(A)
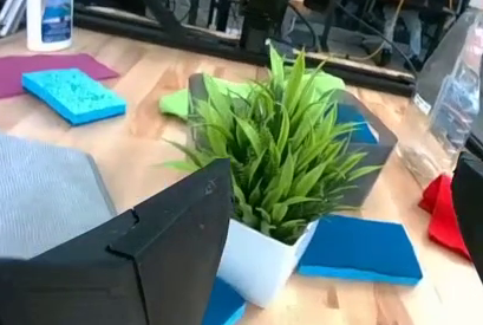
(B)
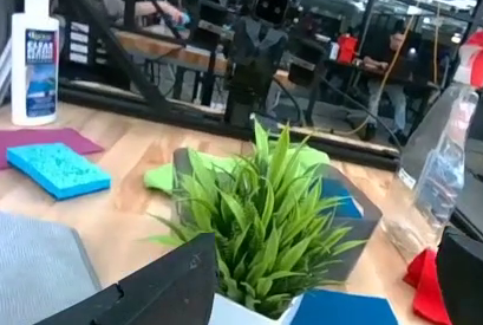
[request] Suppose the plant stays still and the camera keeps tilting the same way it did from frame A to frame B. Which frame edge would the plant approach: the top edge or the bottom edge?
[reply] The bottom edge.
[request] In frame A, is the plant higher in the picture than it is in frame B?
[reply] Yes.
